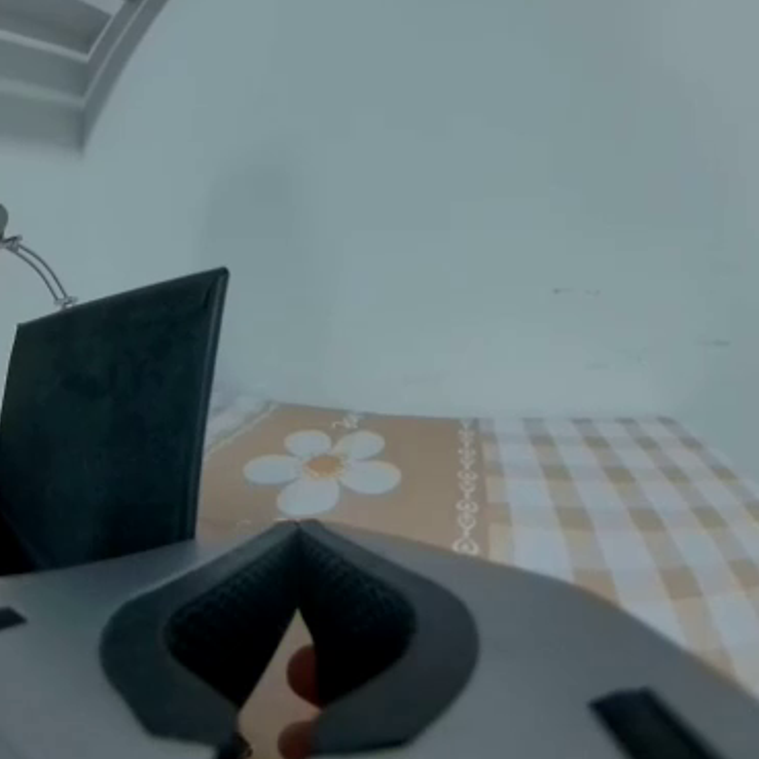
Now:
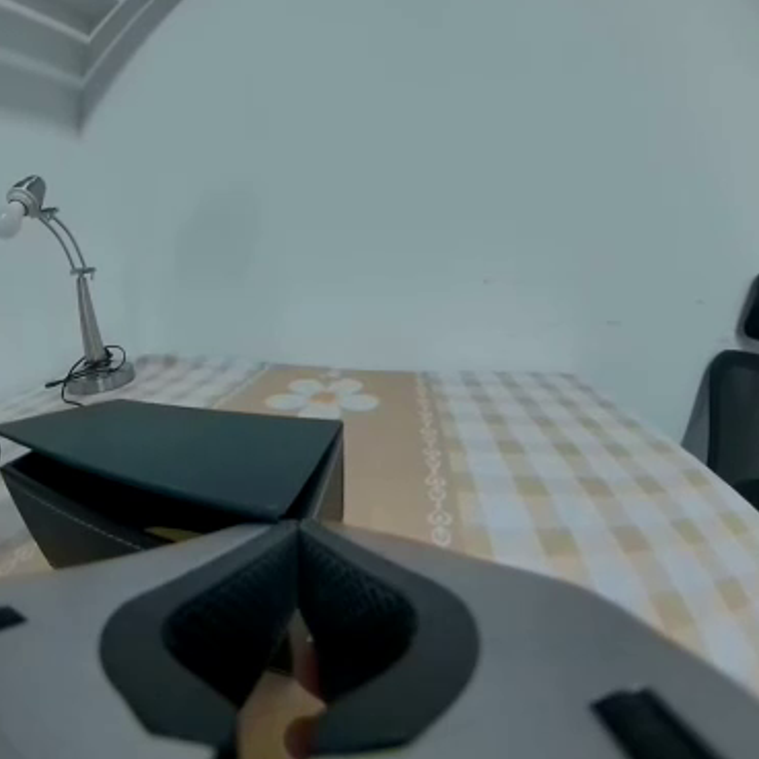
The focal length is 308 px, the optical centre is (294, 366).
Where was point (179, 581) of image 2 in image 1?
on the gripper
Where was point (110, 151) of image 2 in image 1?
[108, 170]
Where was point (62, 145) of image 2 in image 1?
[63, 170]
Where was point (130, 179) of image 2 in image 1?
[127, 198]
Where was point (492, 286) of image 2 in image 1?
[567, 299]
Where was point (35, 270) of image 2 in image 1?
[37, 300]
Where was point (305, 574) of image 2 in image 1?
on the gripper
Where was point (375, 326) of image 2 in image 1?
[406, 358]
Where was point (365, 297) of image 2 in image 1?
[391, 320]
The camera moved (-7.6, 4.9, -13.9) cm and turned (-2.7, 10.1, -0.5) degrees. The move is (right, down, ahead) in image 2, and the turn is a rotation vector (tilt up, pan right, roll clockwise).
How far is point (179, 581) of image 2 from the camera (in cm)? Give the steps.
Same point in image 1: it moves with the camera, so can't triangulate
Depth by eye ≈ 6.1 cm
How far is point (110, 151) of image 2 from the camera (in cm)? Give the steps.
Same point in image 1: (108, 170)
Lens distortion: too large to triangulate
Depth by eye ≈ 66.4 cm
